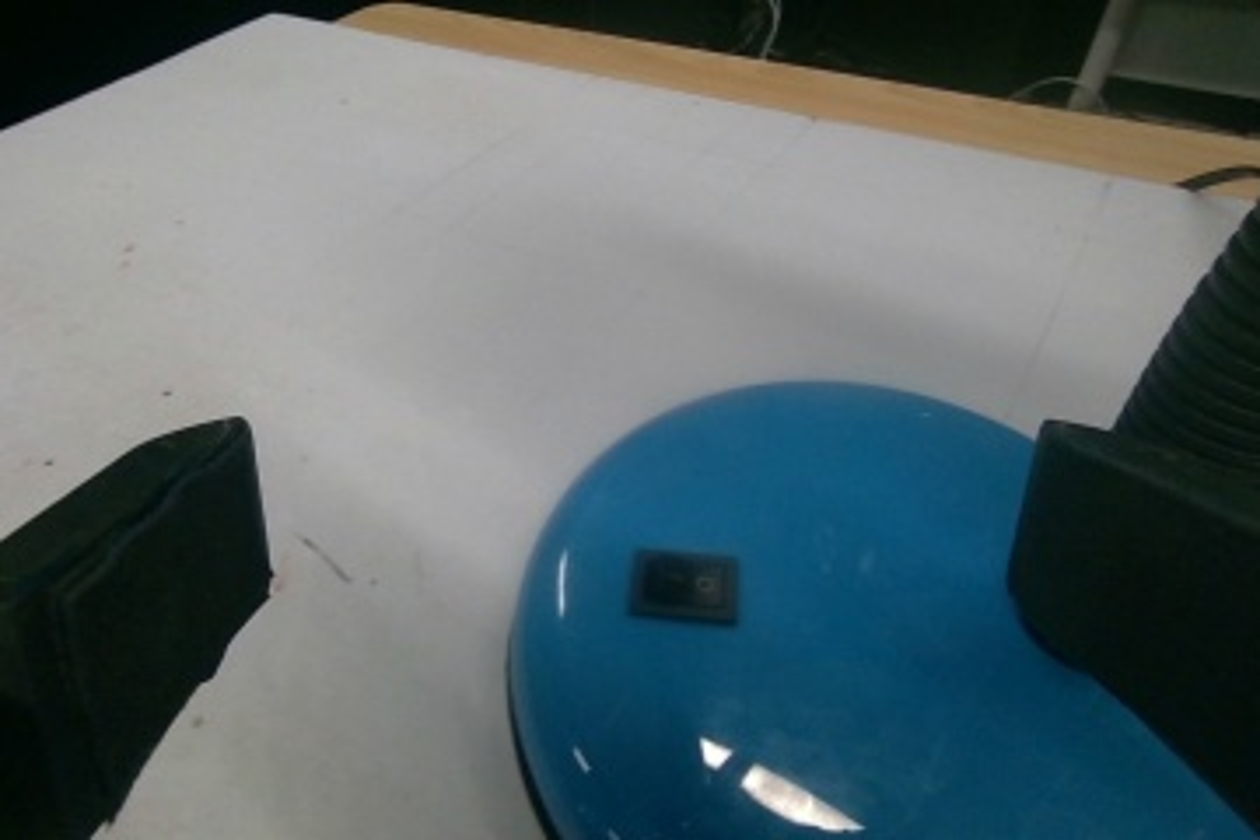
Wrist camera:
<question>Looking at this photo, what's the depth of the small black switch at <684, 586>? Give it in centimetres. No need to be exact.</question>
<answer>The camera is 15 centimetres from the small black switch at <684, 586>.</answer>
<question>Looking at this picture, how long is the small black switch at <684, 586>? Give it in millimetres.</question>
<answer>20 millimetres end to end.</answer>
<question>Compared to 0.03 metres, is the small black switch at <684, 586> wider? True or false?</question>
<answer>False</answer>
